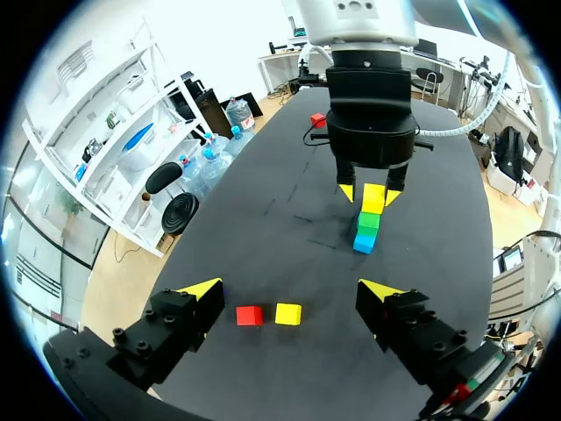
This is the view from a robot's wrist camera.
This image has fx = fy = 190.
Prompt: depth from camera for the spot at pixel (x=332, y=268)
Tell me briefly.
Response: Looking through the camera, the spot at pixel (x=332, y=268) is about 280 mm away.

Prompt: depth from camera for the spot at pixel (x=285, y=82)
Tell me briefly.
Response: Looking through the camera, the spot at pixel (x=285, y=82) is about 2711 mm away.

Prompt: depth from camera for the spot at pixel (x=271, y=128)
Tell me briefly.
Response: Looking through the camera, the spot at pixel (x=271, y=128) is about 543 mm away.

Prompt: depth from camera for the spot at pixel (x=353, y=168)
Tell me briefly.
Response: Looking through the camera, the spot at pixel (x=353, y=168) is about 217 mm away.

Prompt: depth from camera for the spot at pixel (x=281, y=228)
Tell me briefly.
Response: Looking through the camera, the spot at pixel (x=281, y=228) is about 342 mm away.

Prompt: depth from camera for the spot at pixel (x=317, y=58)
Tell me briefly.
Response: Looking through the camera, the spot at pixel (x=317, y=58) is about 2203 mm away.

